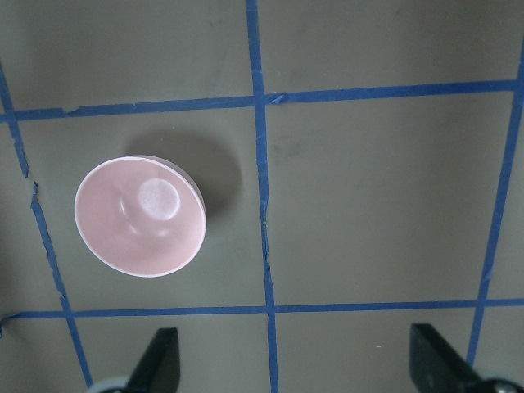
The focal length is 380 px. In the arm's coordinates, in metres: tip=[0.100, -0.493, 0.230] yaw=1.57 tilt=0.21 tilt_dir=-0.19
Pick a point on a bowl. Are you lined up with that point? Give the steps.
Bowl: at (141, 210)
Where the gripper would land: (285, 184)
Gap right in the image ≈ -0.150 m
Gap up in the image ≈ -0.026 m
Image right, in the arm's axes = (cos(yaw), sin(yaw)) = (cos(1.57), sin(1.57)) = (0.001, 1.000)
Image up, in the arm's axes = (-sin(yaw), cos(yaw)) = (-1.000, 0.001)
Move = gap right × image right + gap up × image up = -0.150 × (0.001, 1.000) + (-0.026) × (-1.000, 0.001) = (0.026, -0.150) m
Goal = tip + move = (0.100, -0.493) + (0.026, -0.150) = (0.126, -0.643) m
Distance to move = √(0.026² + (-0.150)²) = 0.152 m
Lined up (within 0.02 m)? 0.152 ≥ 0.02, so no
